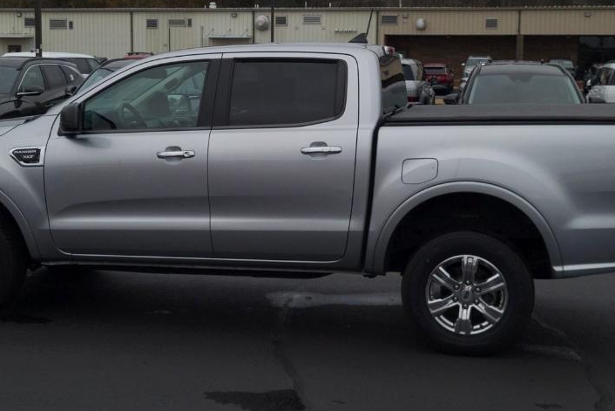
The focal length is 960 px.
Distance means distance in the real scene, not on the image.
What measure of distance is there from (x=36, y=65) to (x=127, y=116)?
10464mm

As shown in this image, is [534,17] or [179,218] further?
[534,17]

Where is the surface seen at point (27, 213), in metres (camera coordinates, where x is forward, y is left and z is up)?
(6.52, 1.92, -0.05)

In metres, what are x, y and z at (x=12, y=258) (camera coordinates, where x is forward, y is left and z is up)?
(6.63, 2.06, -0.37)

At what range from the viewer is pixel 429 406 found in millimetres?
5227

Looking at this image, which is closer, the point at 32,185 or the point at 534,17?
the point at 32,185

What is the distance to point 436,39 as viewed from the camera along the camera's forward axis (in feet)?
184

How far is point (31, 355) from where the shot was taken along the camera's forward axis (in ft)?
19.8

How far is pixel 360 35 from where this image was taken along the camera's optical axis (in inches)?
303

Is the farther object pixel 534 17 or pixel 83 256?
pixel 534 17

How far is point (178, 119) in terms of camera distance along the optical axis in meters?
6.47

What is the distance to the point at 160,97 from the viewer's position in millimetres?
6555

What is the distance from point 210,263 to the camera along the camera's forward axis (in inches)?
250

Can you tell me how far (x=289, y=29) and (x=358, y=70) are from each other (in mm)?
47216

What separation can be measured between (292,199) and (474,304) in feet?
4.33

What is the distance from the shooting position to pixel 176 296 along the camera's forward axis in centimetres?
767

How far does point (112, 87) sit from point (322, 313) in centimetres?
227

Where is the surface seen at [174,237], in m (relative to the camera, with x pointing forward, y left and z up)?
(6.33, 0.88, -0.21)

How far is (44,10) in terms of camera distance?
51.2 meters

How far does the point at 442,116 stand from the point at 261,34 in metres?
47.6

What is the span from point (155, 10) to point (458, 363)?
1909 inches
